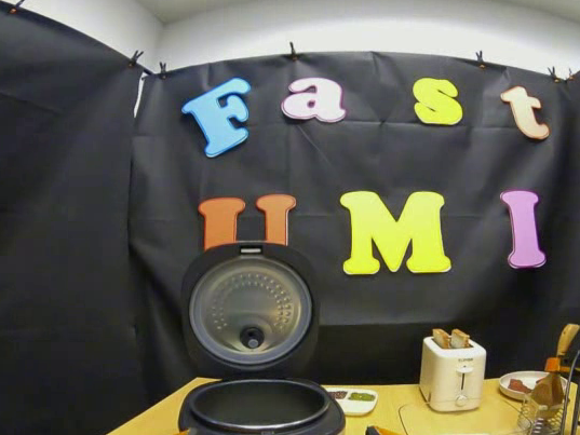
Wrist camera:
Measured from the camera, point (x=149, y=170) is 121.2cm away.
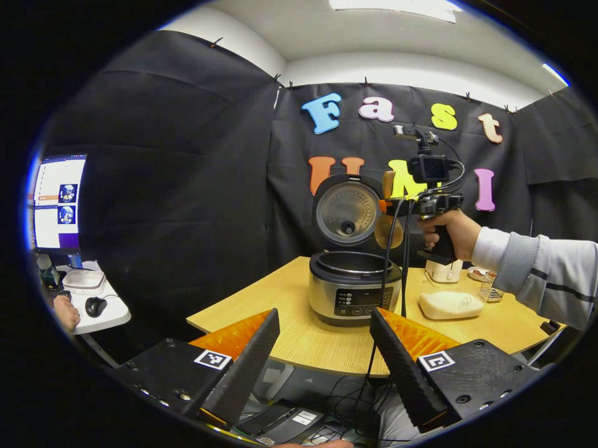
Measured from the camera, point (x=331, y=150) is 111.2cm away.
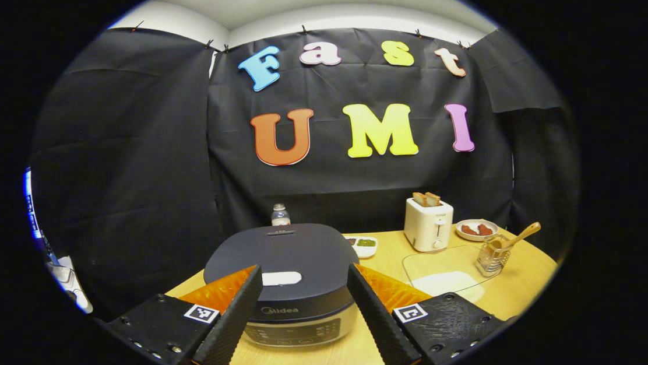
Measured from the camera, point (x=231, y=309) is 6.7cm away.
